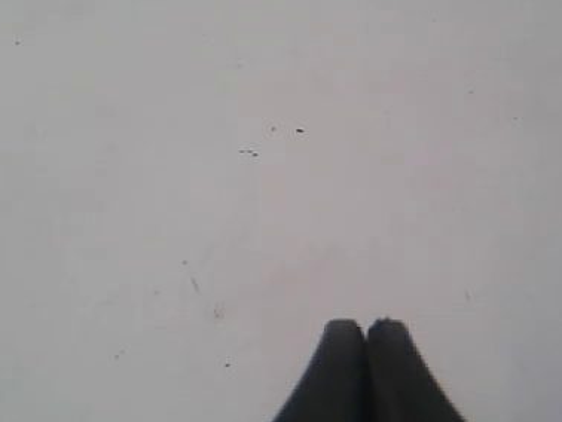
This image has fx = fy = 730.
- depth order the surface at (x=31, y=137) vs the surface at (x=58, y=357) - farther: the surface at (x=31, y=137)
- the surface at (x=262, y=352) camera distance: 0.258 m
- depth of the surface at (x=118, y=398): 0.260 m
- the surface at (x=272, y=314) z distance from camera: 0.267 m
